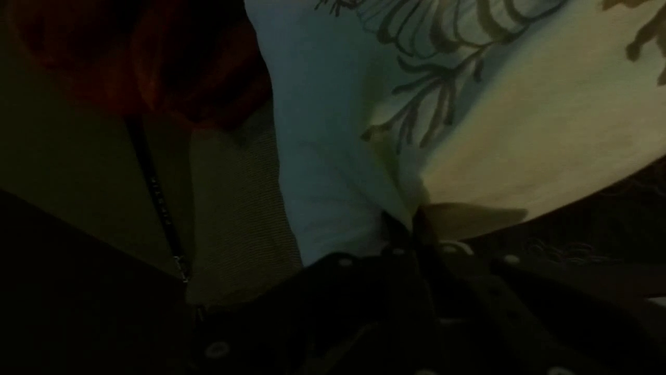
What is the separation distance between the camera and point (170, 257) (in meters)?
1.040

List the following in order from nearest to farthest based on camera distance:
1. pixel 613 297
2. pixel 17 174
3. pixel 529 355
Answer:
pixel 529 355 < pixel 613 297 < pixel 17 174

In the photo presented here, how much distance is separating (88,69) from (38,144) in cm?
24.4

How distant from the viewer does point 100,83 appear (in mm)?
759

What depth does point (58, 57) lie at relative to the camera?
27.33 inches

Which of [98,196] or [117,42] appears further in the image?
[98,196]

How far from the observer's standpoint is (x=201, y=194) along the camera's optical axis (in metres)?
0.900

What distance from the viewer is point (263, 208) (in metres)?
0.761

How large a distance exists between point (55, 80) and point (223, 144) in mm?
346

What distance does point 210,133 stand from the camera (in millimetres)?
890

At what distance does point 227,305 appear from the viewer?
876mm

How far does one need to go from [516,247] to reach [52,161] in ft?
3.171

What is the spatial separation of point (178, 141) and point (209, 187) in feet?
0.545

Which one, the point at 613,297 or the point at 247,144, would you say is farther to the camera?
the point at 247,144

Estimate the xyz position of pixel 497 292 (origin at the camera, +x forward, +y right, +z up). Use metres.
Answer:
(0.097, 0.041, -0.026)

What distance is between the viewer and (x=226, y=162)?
0.839 meters

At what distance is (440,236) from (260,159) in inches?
25.96

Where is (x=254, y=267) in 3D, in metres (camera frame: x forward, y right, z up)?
(0.777, -0.164, -0.158)

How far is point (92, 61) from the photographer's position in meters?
0.724

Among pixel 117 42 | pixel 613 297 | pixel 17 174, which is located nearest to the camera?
pixel 613 297

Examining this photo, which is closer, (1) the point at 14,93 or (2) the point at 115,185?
(1) the point at 14,93

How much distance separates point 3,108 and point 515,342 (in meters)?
1.027

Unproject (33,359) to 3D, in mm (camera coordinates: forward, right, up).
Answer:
(902, -711, -399)
